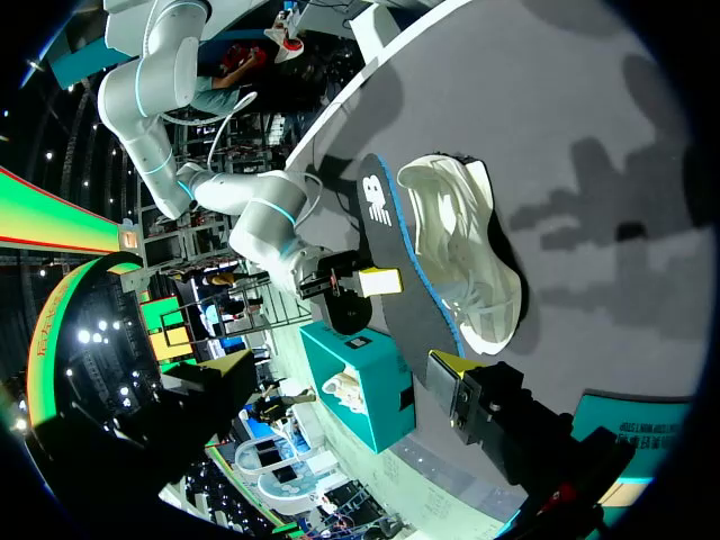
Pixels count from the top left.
1. depth of the spot at (x=159, y=343)
Use meters. Digits only.
4.66
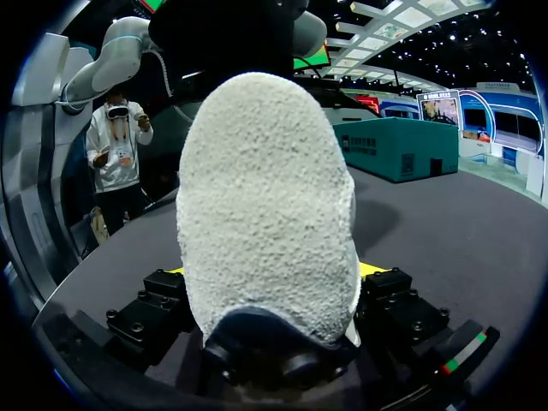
2. depth of the spot at (x=366, y=312)
Use meters. Digits only.
0.07
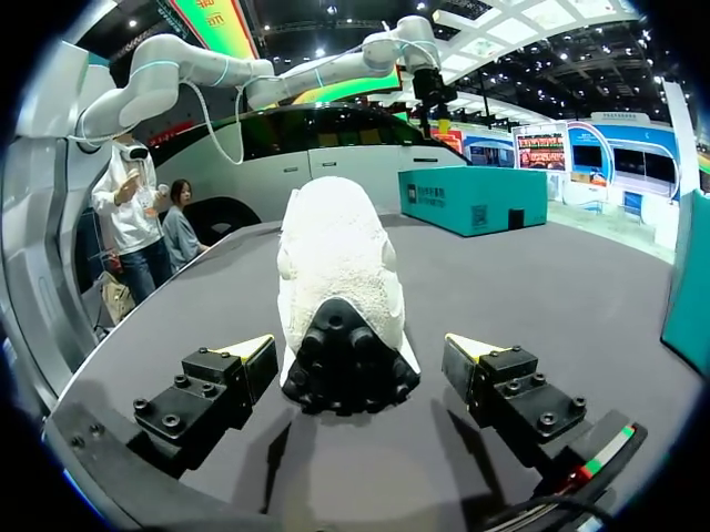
3. depth of the spot at (x=387, y=444)
Use meters. Digits only.
0.09
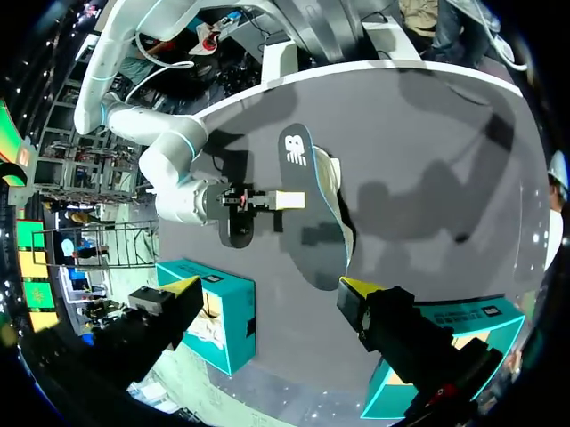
4. depth of the spot at (x=258, y=133)
Use meters. Digits only.
0.54
